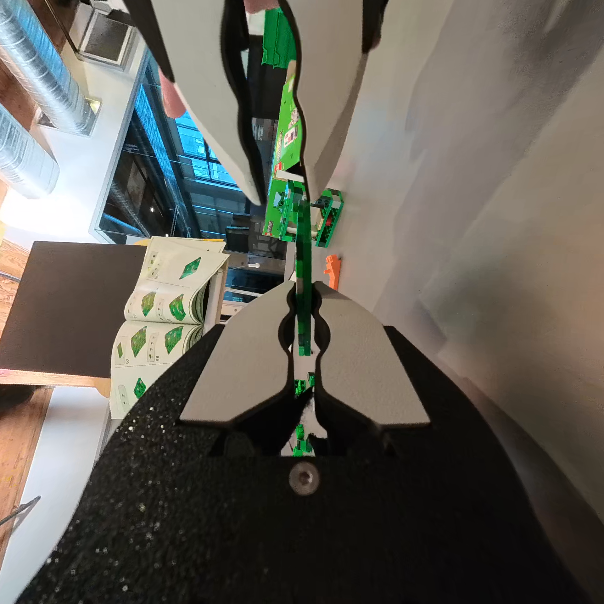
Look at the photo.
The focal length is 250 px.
[INFO] pixel x=175, y=8 compared to the model at x=327, y=219, nearer: pixel x=175, y=8
[INFO] pixel x=282, y=175 → the model at x=327, y=219 length (inches): 8.4
[INFO] viewer distance to pixel x=6, y=237 (inches): 106.4
[INFO] lens-to-flat green lego plate at x=303, y=261 distance (inches): 4.0
